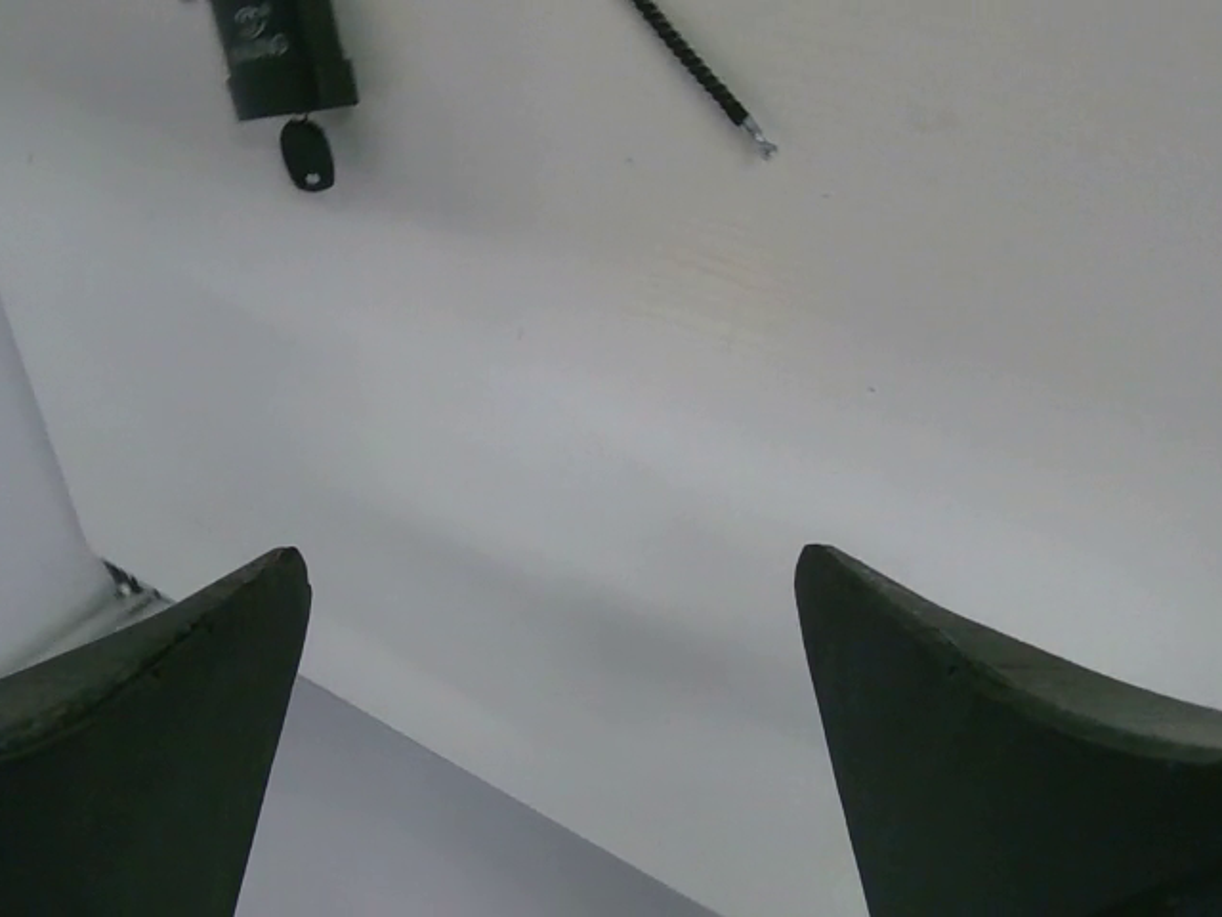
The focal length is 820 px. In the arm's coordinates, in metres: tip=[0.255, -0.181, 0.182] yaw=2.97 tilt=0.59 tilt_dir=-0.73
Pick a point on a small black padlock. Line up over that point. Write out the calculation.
Small black padlock: at (293, 77)
Where the gripper would land: (812, 265)
Gap right in the picture ≈ -0.197 m
Gap up in the picture ≈ 0.049 m
Picture right, in the arm's axes = (cos(yaw), sin(yaw)) = (cos(2.97), sin(2.97)) = (-0.985, 0.171)
Picture up, in the arm's axes = (-sin(yaw), cos(yaw)) = (-0.171, -0.985)
Move = gap right × picture right + gap up × picture up = -0.197 × (-0.985, 0.171) + 0.049 × (-0.171, -0.985) = (0.186, -0.082) m
New position = tip + move = (0.255, -0.181) + (0.186, -0.082) = (0.441, -0.263) m
Distance to move = √(0.186² + (-0.082)²) = 0.203 m
Lined up already (within 0.02 m)? 0.203 ≥ 0.02, so no
